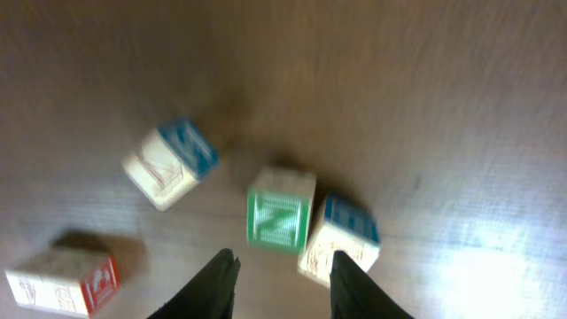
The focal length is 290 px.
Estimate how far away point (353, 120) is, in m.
0.15
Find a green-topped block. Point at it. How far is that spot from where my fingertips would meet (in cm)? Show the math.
Where the fingertips would meet: pixel (280, 264), depth ≈ 9.5 cm
Green-topped block: pixel (282, 189), depth ≈ 14.1 cm
Forward = object depth − fingertip depth = 14.1 − 9.5 = 4.6 cm
Right of the fingertips ≈ 0.1 cm
Down from the fingertips ≈ -2.0 cm
Total distance = √(forward² + right² + down²) = √(4.6² + 0.1² + (-2.0)²) = 5.0 cm
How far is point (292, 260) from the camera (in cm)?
17.9
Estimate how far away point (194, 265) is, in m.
0.20
